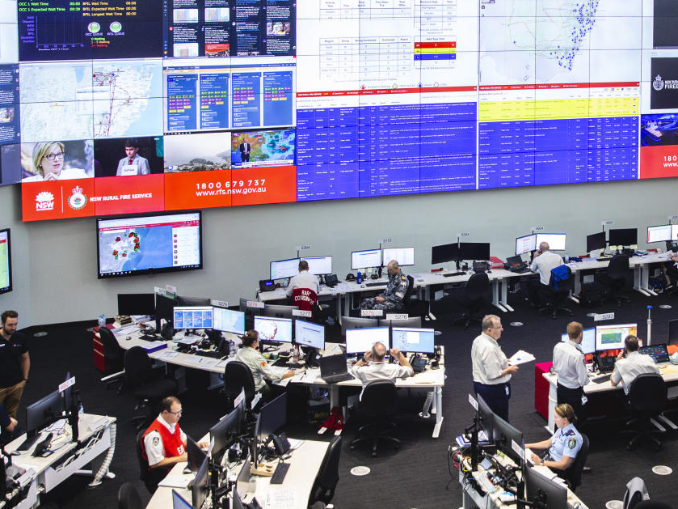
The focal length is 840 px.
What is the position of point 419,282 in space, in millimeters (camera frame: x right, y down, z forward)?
(1138, 387, 11781)

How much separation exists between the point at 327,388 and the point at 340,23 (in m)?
5.33

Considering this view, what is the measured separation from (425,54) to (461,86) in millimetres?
724

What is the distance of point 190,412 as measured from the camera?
8.81m

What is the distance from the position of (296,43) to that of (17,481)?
23.3 feet

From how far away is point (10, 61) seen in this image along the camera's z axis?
1026 cm

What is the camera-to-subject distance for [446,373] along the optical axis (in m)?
9.73

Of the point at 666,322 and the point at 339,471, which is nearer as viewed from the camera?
the point at 339,471

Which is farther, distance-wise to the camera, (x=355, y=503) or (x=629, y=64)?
(x=629, y=64)

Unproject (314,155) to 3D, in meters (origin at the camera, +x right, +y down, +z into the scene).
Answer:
(-0.34, -1.38, 11.66)

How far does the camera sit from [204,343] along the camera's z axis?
30.5 feet

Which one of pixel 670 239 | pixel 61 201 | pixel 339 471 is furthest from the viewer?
pixel 670 239

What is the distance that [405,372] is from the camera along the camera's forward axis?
815 centimetres

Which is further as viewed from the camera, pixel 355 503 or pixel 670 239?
pixel 670 239

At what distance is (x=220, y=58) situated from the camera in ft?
36.3

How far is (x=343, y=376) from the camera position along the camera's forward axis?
822cm

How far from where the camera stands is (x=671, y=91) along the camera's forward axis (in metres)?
13.0

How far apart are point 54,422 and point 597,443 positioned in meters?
4.97

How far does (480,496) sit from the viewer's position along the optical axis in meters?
6.27

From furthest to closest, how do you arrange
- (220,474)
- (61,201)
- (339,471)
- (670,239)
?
(670,239), (61,201), (339,471), (220,474)

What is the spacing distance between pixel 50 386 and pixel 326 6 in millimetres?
6068

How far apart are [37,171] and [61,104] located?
90 cm

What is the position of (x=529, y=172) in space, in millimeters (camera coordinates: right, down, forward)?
(2864, -1226, 12587)
